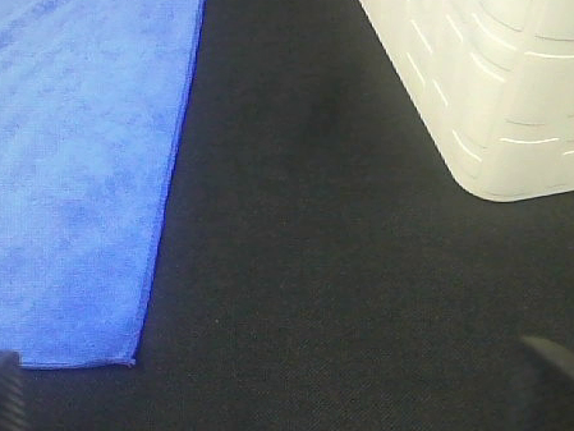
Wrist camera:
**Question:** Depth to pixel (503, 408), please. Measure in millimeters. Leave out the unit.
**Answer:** 375

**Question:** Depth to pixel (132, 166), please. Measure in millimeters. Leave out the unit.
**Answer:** 492

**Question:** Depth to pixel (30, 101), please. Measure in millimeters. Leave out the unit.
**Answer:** 535

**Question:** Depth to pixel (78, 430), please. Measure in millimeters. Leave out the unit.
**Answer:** 363

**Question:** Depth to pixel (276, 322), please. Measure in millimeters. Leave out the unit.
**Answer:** 409

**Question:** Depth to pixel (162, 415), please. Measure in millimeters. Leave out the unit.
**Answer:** 370

